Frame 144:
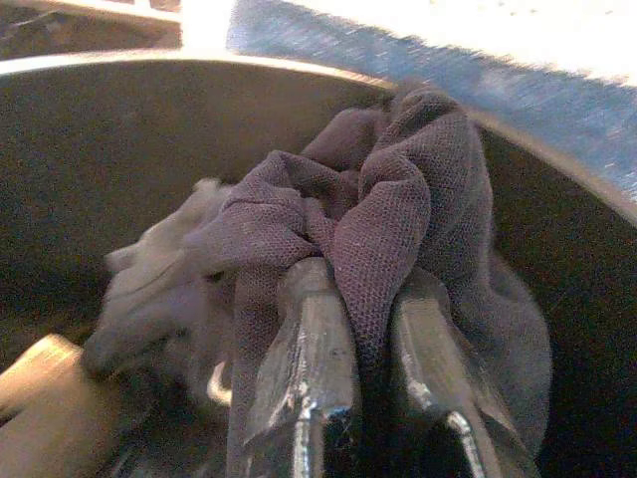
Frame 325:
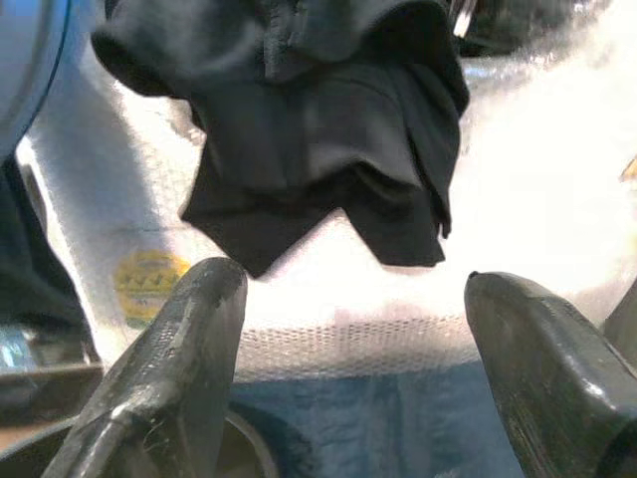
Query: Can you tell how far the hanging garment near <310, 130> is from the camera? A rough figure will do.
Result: 10 in
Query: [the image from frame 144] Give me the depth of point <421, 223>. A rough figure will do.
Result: 3 in
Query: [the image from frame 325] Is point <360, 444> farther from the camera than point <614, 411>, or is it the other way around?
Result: Point <360, 444>
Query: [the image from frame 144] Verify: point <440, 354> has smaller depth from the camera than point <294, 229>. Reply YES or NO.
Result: YES
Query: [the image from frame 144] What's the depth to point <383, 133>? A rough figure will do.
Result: 4 in
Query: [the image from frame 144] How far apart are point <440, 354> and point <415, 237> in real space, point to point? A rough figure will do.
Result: 1 in
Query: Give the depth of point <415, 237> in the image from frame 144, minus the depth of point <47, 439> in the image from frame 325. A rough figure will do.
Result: -11 in
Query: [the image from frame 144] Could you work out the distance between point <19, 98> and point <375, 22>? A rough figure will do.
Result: 6 in
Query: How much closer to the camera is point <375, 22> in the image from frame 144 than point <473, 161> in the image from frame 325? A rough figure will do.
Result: 5 in
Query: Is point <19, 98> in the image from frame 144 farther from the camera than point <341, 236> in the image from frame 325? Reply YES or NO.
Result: NO
